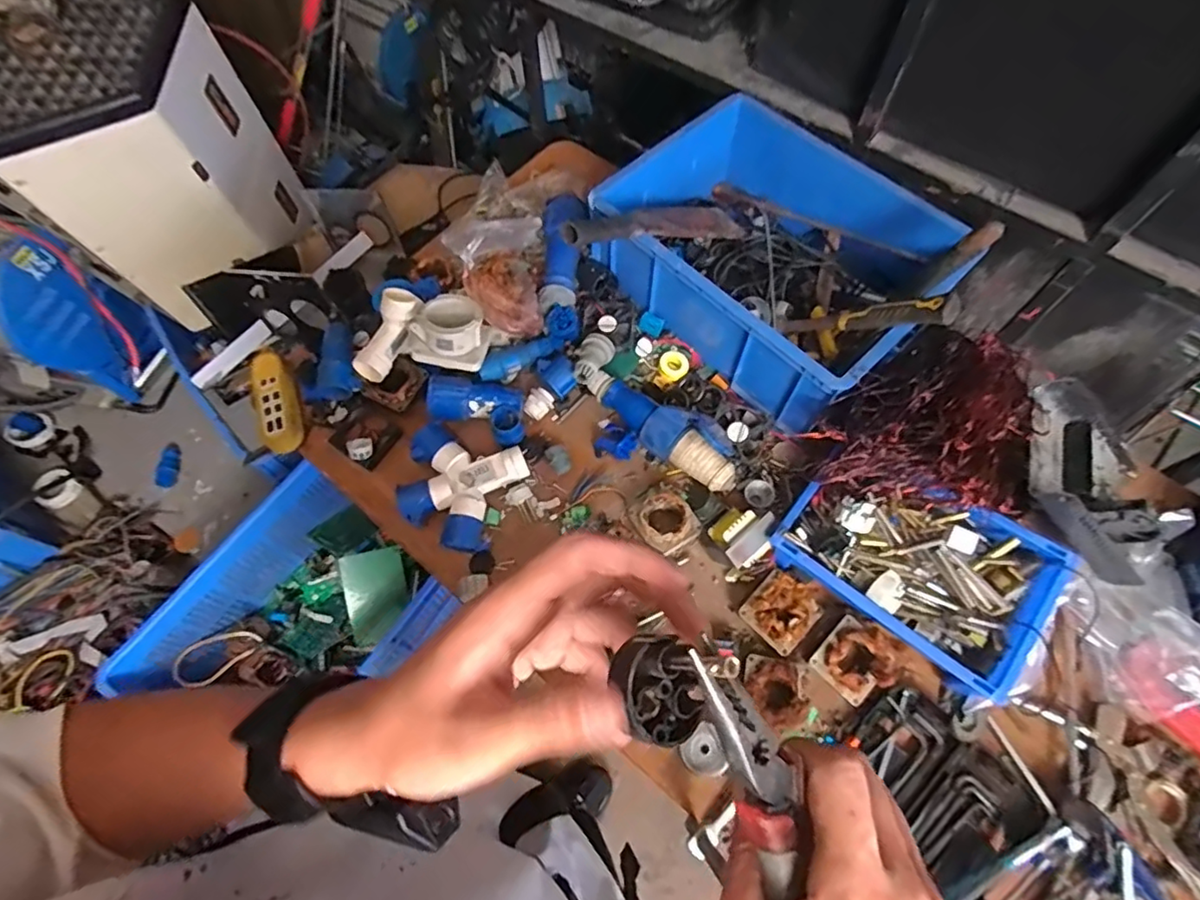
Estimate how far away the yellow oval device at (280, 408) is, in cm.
94.4
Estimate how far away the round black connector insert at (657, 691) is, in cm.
20.9
